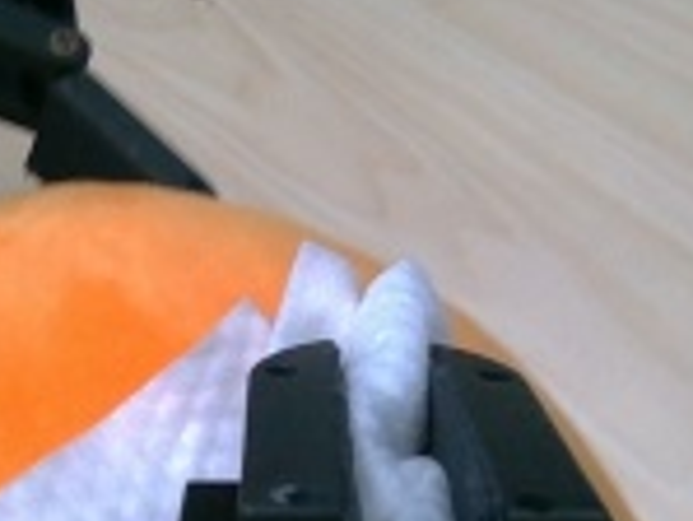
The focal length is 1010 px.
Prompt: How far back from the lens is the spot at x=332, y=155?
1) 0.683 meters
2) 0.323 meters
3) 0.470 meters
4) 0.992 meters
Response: 2)

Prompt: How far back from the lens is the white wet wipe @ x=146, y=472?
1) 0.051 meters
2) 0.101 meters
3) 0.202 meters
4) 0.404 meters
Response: 2)

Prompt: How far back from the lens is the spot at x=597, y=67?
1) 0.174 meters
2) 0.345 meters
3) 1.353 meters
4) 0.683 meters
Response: 2)

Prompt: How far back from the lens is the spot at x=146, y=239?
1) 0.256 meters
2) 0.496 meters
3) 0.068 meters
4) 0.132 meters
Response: 4)

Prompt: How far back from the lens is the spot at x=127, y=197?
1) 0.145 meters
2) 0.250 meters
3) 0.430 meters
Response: 1)

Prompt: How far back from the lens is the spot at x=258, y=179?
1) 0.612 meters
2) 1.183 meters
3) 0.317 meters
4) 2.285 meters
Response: 3)

